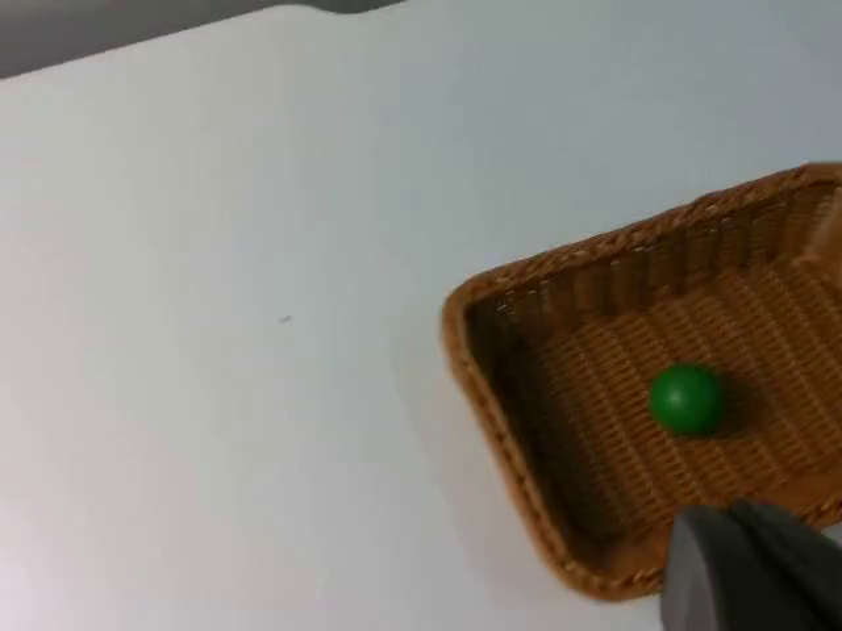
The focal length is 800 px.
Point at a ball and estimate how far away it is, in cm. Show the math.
Pixel: (687, 398)
Edges: (688, 363), (688, 435)
Span in the image = 435 - 363 = 72 px
Real span ≈ 4.3 cm
Depth = focal length · real span / span in the image = 800 · 4.3 / 72 = 47.8 cm
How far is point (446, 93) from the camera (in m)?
0.61
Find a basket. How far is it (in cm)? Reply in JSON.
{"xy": [526, 435], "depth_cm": 49.0}
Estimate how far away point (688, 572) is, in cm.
11.1
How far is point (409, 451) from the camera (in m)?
0.50
